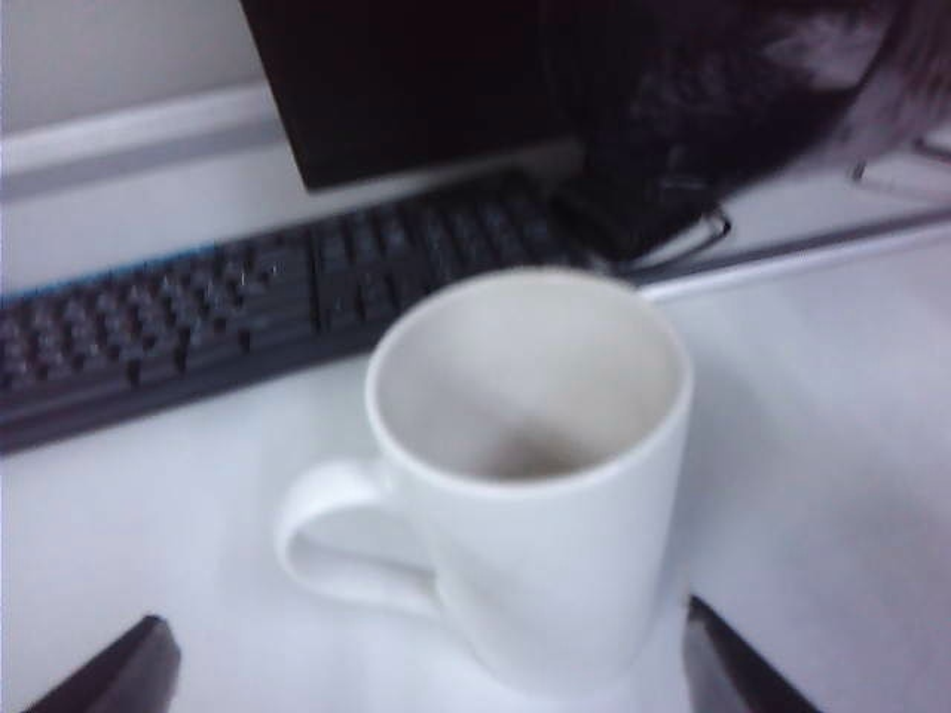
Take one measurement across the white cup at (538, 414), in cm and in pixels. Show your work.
Real size ≈ 12.4 cm
Opposite edges: (441, 616), (604, 277)
Apparent size = √((604 - 441)² + (616 - 277)²) = 376 px
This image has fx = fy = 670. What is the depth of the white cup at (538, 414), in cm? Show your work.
Depth = focal length · real size / apparent size = 670 · 12.4 / 376 = 22.1 cm
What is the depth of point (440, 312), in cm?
19.9
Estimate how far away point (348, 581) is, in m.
0.21
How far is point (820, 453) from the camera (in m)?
0.29
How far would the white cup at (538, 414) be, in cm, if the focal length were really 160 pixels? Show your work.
Depth = focal length · real size / apparent size = 160 · 12.4 / 376 = 5.3 cm
